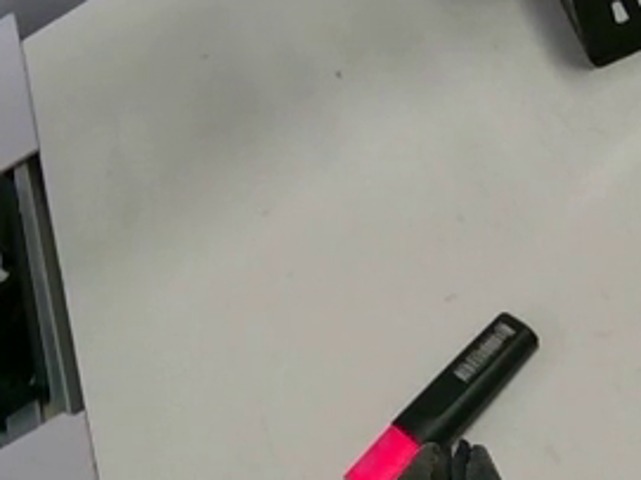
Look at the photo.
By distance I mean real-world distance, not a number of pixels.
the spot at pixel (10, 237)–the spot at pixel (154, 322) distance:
15 centimetres
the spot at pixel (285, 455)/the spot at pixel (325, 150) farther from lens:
the spot at pixel (325, 150)
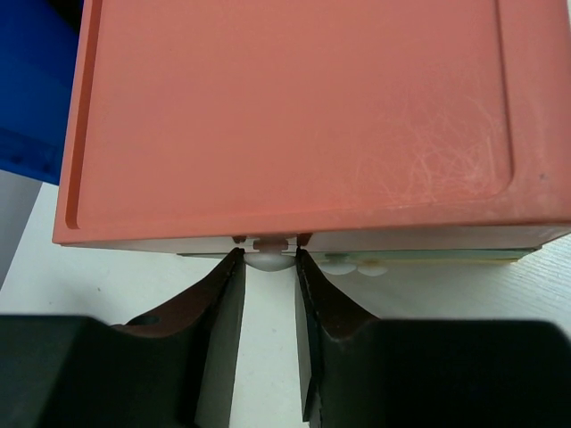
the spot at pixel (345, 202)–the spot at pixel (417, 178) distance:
2 centimetres
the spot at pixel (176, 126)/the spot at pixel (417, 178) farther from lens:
the spot at pixel (176, 126)
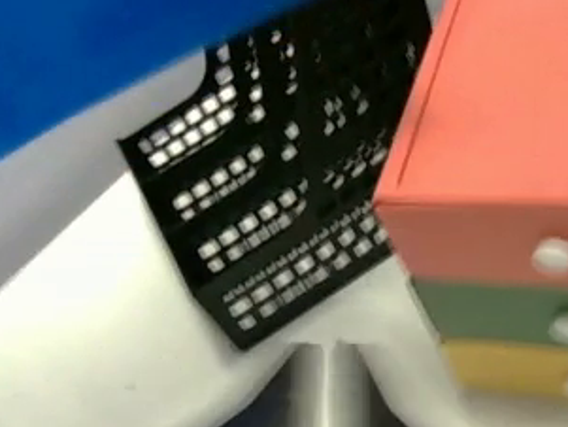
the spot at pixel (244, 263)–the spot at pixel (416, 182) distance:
24 centimetres
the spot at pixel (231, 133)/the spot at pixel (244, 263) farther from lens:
the spot at pixel (231, 133)
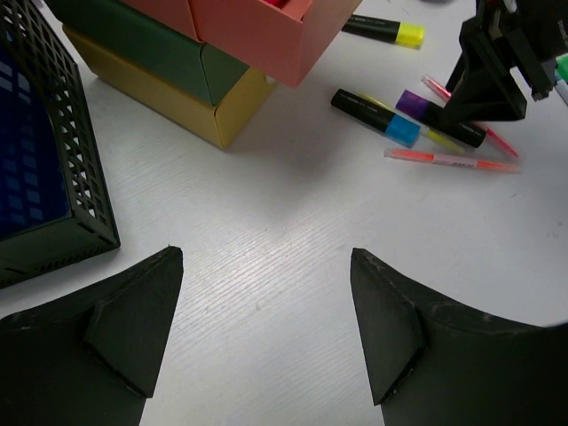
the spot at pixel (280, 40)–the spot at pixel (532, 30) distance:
20 centimetres
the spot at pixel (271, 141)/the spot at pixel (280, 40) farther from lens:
the spot at pixel (271, 141)
